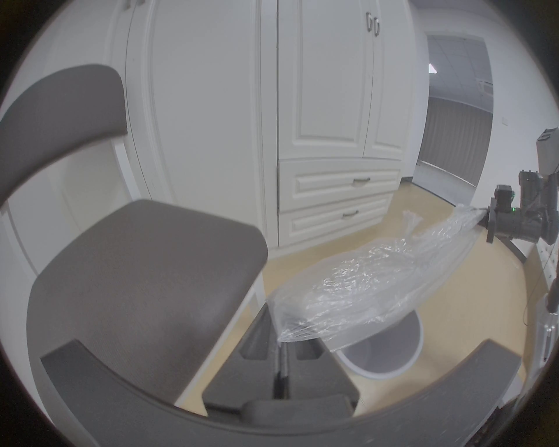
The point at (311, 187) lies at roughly 54.3 cm from the camera.
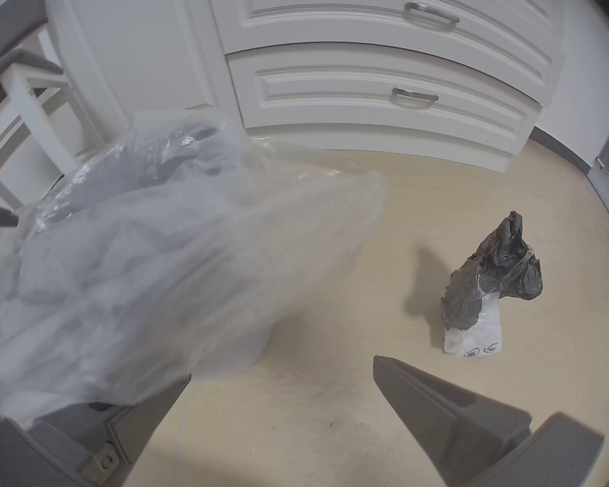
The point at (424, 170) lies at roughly 47.5 cm from the camera.
